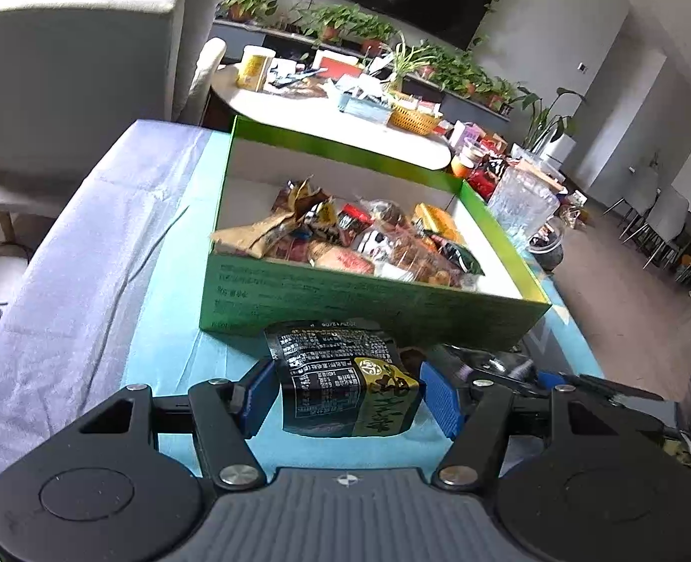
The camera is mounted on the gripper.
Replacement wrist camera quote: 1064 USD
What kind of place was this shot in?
indoor room with tables and potted plants
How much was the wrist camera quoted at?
1064 USD
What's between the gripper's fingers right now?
a black packet with a yellow label
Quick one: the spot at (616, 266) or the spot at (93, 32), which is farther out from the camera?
The spot at (616, 266)
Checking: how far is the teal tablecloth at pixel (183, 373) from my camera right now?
Roughly 20.7 cm
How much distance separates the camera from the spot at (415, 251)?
Roughly 31.9 cm
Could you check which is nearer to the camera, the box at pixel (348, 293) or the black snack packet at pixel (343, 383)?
The black snack packet
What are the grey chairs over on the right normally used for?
They're for people to sit on.
